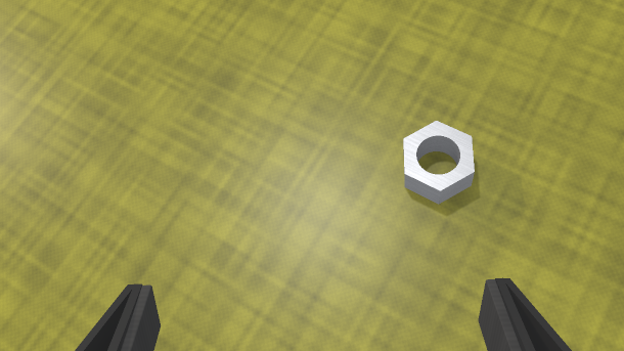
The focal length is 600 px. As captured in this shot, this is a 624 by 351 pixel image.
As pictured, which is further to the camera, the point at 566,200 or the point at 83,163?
the point at 83,163

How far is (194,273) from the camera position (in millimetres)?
293

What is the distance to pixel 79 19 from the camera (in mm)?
372

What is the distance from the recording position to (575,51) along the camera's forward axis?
1.024 ft

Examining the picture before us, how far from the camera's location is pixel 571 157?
289 millimetres

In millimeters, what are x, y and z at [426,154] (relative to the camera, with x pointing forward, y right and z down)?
(301, 58, -11)

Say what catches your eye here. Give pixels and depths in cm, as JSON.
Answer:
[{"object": "nut", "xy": [445, 144], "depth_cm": 29.1}]

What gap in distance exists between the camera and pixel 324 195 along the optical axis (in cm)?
30.0

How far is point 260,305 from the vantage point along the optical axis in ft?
0.924

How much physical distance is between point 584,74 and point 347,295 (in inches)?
6.56

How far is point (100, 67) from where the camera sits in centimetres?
35.4

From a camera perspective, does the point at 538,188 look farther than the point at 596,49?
No

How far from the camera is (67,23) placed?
373mm

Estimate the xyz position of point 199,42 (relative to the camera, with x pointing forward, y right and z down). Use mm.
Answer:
(351, -66, -78)

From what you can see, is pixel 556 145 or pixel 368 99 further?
pixel 368 99

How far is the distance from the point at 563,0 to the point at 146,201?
0.250 meters

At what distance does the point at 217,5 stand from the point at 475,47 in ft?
0.505

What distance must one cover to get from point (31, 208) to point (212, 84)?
118 mm
